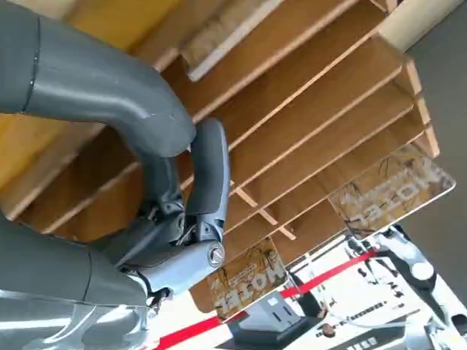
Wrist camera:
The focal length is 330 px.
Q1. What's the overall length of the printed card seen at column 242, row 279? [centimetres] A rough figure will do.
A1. 6cm

